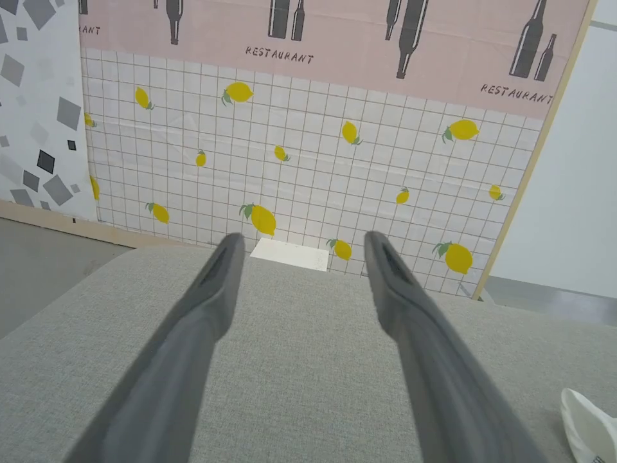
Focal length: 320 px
How far off is the spot at pixel (389,78) from whoever took this picture? In cm, please. Number only.
79.0
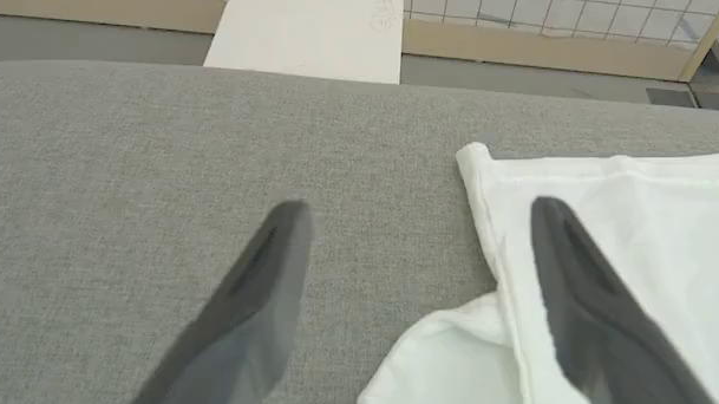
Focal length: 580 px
How far off is the spot at pixel (169,291) from whoever took this picture? In cm, please. Number only.
25.6
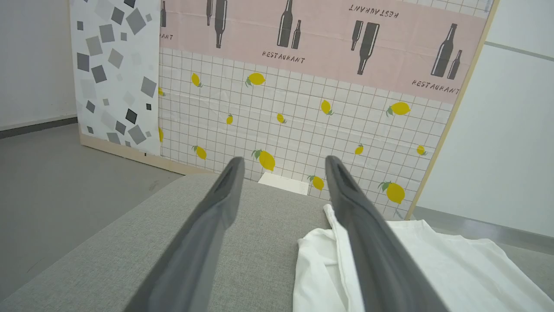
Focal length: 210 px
How far off is the spot at pixel (87,151) from whoever took this picture? In cm, please. Number only.
124.8
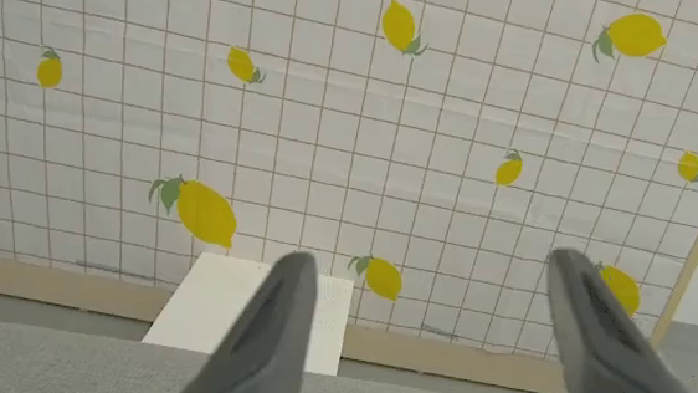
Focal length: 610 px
How far off is the spot at pixel (460,126) from whoever took this picture? In cm, please. Number only.
79.1
